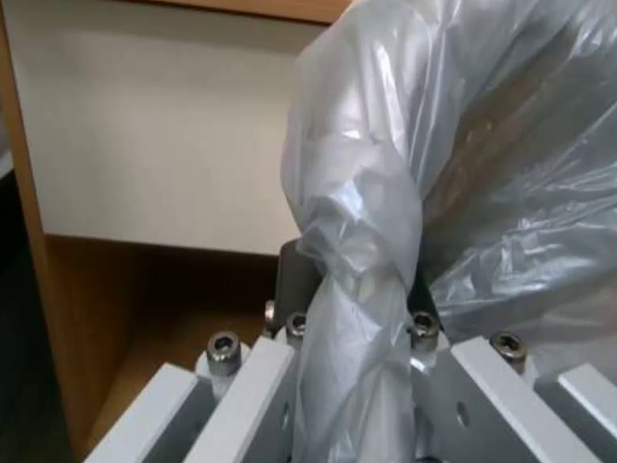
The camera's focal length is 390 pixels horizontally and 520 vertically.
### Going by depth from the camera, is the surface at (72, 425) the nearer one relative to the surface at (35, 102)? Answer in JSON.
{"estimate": false}

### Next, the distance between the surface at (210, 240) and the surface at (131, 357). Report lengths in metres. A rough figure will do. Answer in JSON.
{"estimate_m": 0.28}

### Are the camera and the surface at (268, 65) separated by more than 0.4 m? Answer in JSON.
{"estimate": false}

